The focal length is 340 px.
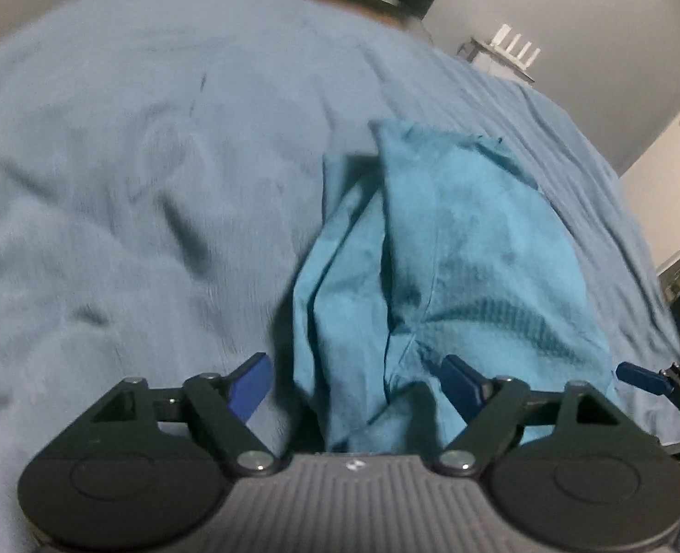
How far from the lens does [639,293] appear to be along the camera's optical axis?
578 mm

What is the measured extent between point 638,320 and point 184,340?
0.830 meters

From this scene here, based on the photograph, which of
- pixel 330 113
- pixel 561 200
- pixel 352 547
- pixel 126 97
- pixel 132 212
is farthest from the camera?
pixel 561 200

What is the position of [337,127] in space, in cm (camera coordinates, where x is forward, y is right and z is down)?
(38.0, -0.4, -17.7)

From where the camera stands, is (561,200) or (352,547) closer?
(352,547)

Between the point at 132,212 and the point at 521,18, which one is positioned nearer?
the point at 132,212

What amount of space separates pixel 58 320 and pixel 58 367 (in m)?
0.034

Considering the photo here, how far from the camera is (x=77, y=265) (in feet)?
0.631

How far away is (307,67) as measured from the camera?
47.0cm

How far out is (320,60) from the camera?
1.659 ft

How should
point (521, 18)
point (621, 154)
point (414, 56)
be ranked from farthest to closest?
1. point (621, 154)
2. point (521, 18)
3. point (414, 56)

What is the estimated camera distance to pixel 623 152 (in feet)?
6.073

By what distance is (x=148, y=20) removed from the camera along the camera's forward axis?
15.99 inches

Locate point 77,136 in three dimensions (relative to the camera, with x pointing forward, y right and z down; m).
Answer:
(0.239, -0.256, -0.136)

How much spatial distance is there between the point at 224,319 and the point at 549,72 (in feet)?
7.578

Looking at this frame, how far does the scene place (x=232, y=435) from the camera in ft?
0.230

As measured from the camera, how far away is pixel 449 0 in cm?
133.2

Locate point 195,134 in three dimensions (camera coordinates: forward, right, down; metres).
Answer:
(0.283, -0.136, -0.134)

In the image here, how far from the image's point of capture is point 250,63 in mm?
415

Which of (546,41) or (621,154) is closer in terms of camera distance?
(546,41)

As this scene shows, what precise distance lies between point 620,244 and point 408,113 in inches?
25.01

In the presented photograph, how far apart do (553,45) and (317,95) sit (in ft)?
6.516

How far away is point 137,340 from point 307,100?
0.351 metres
